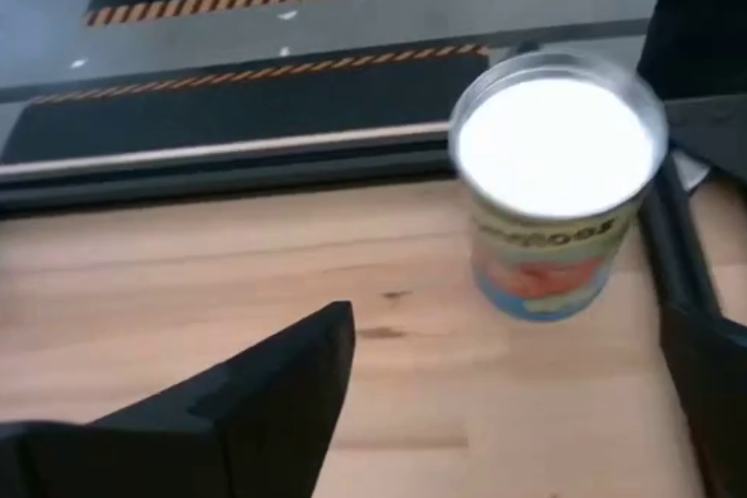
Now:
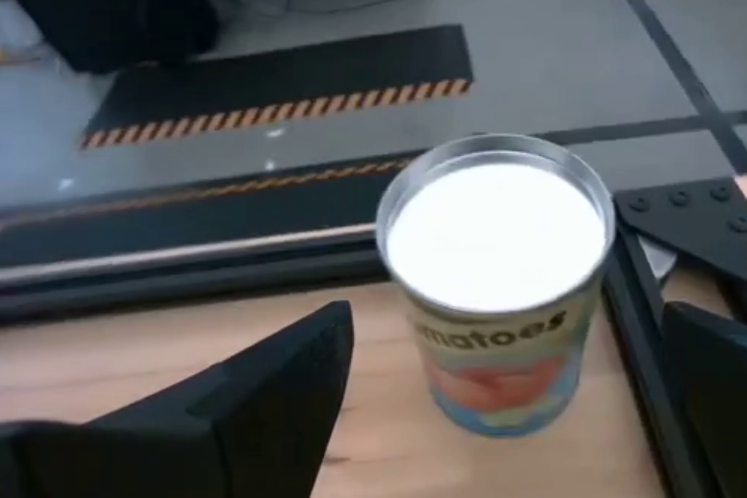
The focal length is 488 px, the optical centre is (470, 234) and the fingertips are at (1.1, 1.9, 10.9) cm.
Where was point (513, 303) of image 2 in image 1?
[572, 210]
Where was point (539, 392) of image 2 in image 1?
[577, 285]
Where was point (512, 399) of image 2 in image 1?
[553, 290]
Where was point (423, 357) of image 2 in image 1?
[474, 250]
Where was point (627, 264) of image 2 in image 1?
[660, 175]
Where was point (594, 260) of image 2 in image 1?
[644, 177]
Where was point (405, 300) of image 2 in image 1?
[473, 203]
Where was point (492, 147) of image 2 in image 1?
[554, 63]
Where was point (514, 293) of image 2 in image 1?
[571, 200]
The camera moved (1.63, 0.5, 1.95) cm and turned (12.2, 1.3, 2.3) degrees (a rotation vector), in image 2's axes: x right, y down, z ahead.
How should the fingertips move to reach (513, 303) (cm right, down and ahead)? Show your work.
In image 1: (572, 210)
Lens distortion: small
With the camera's turn undone = (572, 210) rotated by (-12.2, -1.3, -2.3) degrees = (563, 311)
Parallax in x = 563 − 513 = 50 px
Pixels from centre = 563 − 470 = 93 px
Depth = (focal length × move right − pixels from centre × move ahead) / parallax = (488 × 1.63 − 93 × 1.95) / 50 = (795.44 − 181.35) / 50 = 614.09 / 50 = 12.3 cm
Right of the camera = (x − centre x) × depth / focal length = (513 − 470) × 12.3 / 488 = 1.1 cm
Down from the camera = (y − centre y) × depth / focal length = (303 − 234) × 12.3 / 488 = 1.7 cm
Offset = (right, down, depth) − fingertips = (1.1, 1.7, 12.3) − (1.1, 1.9, 10.9) = (0.0, -0.2, 1.4) cm
Between the fingers? maybe
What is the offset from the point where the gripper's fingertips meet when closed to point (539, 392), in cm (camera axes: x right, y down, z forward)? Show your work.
In image 1: (577, 285)
Lens distortion: small
With the camera's turn undone = (577, 285) rotated by (-12.2, -1.3, -2.3) degrees = (574, 389)
Parallax in x = 574 − 539 = 35 px
Pixels from centre = 574 − 470 = 104 px
Depth = (focal length × move right − pixels from centre × move ahead) / parallax = (488 × 1.63 − 104 × 1.95) / 35 = (795.44 − 202.8) / 35 = 592.64 / 35 = 16.9 cm
Right of the camera = (x − centre x) × depth / focal length = (539 − 470) × 16.9 / 488 = 2.4 cm
Down from the camera = (y − centre y) × depth / focal length = (392 − 234) × 16.9 / 488 = 5.5 cm
Offset = (right, down, depth) − fingertips = (2.4, 5.5, 16.9) − (1.1, 1.9, 10.9) = (1.3, 3.6, 6.0) cm
Between the fingers? no
